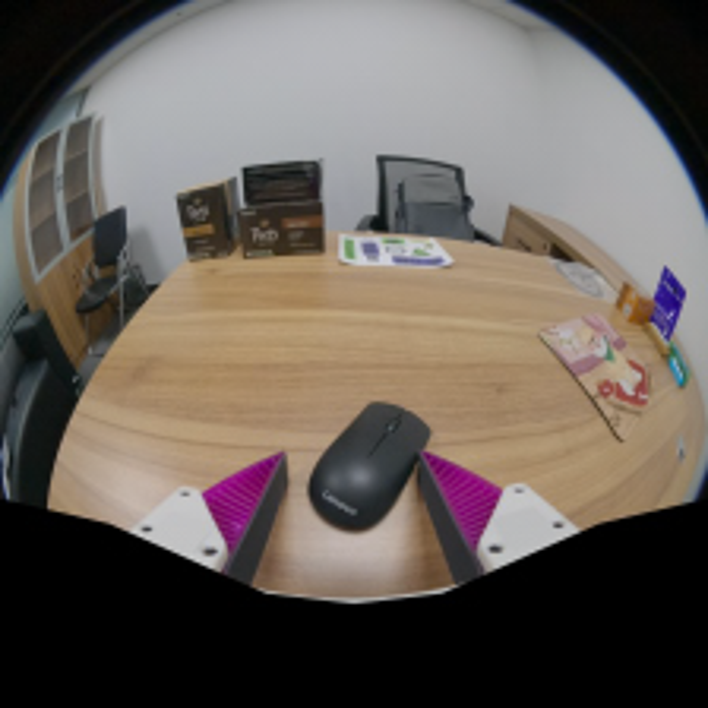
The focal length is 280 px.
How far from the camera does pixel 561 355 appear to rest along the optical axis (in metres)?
0.289

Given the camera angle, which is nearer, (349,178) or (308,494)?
(308,494)

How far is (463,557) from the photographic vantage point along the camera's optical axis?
69 millimetres

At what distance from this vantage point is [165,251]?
1.526 meters

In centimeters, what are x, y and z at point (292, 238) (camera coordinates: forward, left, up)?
(43.4, 10.5, 19.3)

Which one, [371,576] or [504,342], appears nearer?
[371,576]

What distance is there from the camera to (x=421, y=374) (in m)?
0.267

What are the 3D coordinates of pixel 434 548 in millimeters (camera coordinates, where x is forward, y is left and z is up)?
(148, -55, -134)

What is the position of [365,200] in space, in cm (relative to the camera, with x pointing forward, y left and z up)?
(142.0, -6.0, 87.3)

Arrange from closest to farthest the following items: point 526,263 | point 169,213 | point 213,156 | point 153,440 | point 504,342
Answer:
1. point 153,440
2. point 504,342
3. point 526,263
4. point 213,156
5. point 169,213

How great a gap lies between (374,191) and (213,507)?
1.629 m

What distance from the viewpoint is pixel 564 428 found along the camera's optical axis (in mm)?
214

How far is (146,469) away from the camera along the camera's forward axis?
0.562 feet

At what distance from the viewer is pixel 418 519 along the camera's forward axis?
16.5cm

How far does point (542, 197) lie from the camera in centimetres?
125.4

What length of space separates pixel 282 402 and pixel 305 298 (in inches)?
6.52

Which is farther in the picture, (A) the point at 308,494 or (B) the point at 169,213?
(B) the point at 169,213

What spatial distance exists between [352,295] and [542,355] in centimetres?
26.4

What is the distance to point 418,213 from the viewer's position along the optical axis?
3.256ft

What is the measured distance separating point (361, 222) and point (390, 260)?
0.661m

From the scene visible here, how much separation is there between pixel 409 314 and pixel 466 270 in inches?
7.47

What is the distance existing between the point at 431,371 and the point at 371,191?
1451mm

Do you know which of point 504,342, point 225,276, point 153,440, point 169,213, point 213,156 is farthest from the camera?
point 169,213
